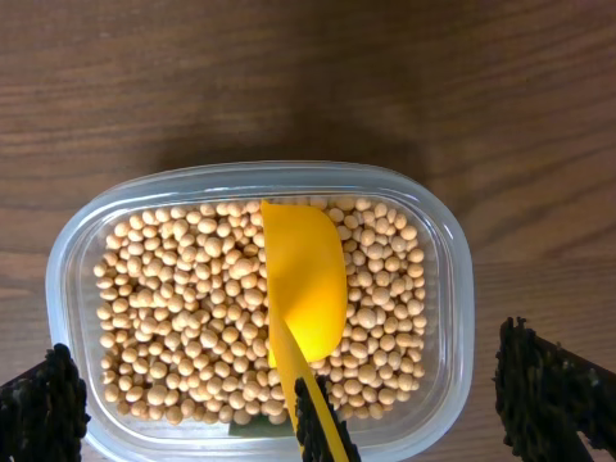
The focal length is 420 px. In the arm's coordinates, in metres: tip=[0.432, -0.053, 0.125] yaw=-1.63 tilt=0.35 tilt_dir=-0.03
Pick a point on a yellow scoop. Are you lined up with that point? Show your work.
Yellow scoop: pixel (303, 248)
Spot straight below the gripper: (277, 317)
Error right in the picture ≈ 0.009 m
Error up in the picture ≈ 0.024 m
Picture right, in the arm's axes = (cos(yaw), sin(yaw)) = (cos(-1.63), sin(-1.63)) = (-0.059, -0.998)
Picture up, in the arm's axes = (-sin(yaw), cos(yaw)) = (0.998, -0.059)
Move = error right · picture right + error up · picture up = 0.009 · (-0.059, -0.998) + 0.024 · (0.998, -0.059) = (0.023, -0.010) m
Target = tip + move = (0.432, -0.053) + (0.023, -0.010) = (0.455, -0.063) m
Length of the move = √(0.023² + (-0.010)²) = 0.025 m
Lined up (within 0.02 m)? 0.025 ≥ 0.02, so no
